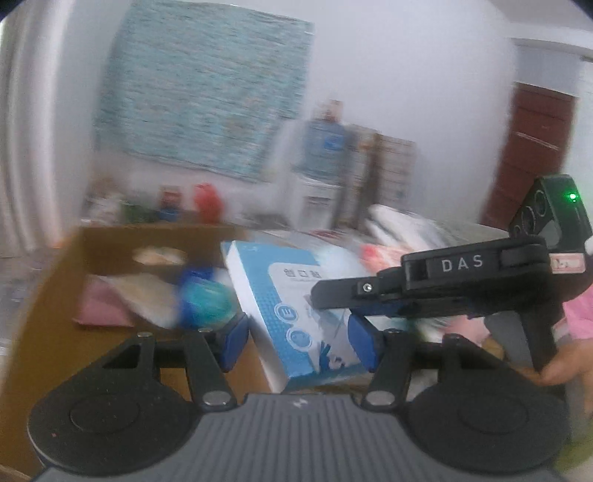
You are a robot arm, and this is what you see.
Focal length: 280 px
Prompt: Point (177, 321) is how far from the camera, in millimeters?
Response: Around 343 mm

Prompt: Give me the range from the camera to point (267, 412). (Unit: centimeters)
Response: Around 5.7 cm

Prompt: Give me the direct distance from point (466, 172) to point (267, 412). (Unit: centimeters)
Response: Around 281.5 cm

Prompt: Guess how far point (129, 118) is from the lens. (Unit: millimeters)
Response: Around 1363 mm

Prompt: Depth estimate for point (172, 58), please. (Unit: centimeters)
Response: Around 127.0 cm

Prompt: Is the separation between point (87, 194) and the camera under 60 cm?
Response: No

